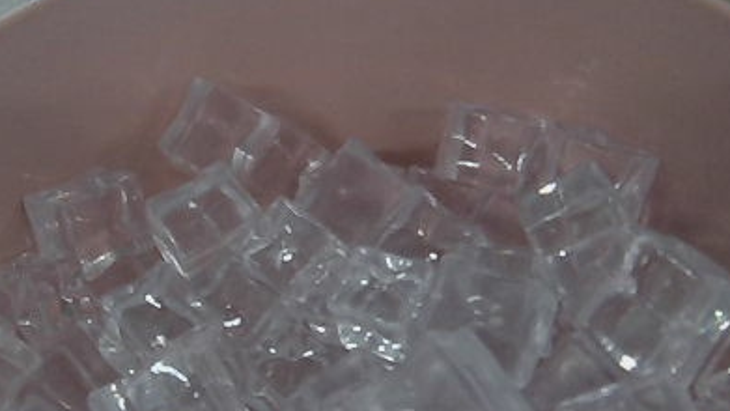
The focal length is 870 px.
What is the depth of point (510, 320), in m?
0.183
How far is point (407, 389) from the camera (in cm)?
15.5
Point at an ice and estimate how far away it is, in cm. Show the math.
Pixel: (198, 217)
Endpoints: (158, 245), (240, 187)
Size in pixels = √((240 - 158)² + (245 - 187)²) = 100 px
Physical size ≈ 2.6 cm
Distance from the camera = focal length × physical size / size in pixels = 870 × 2.6 / 100 = 22.6 cm
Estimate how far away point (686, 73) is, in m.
0.194
